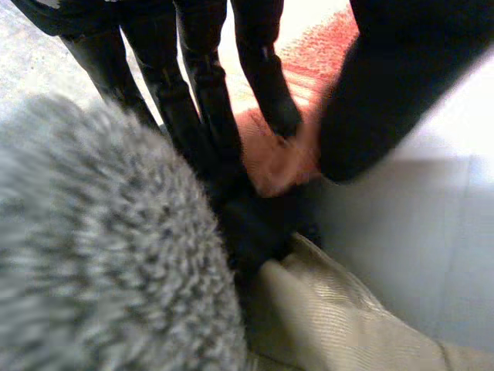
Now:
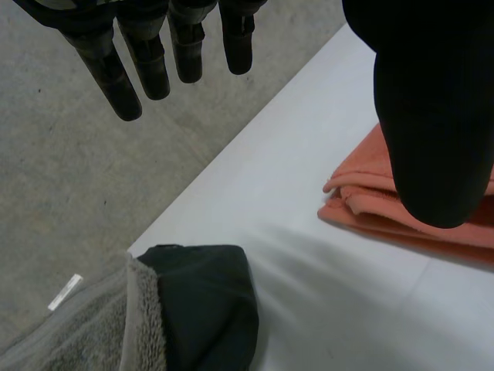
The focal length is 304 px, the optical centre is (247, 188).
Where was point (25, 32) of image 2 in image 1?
out of view
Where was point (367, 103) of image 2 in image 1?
out of view
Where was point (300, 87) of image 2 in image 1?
out of view
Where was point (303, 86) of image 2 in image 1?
out of view
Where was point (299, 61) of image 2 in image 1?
out of view
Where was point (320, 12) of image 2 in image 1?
out of view
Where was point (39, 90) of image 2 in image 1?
out of view
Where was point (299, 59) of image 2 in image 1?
out of view
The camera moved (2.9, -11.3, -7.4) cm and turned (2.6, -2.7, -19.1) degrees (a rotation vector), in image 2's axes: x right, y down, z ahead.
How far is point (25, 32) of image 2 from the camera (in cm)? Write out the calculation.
Same point in image 1: out of view, so can't triangulate
Estimated depth: about 51.4 cm
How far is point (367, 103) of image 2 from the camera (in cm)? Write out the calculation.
Same point in image 1: out of view, so can't triangulate
Estimated depth: about 41.3 cm
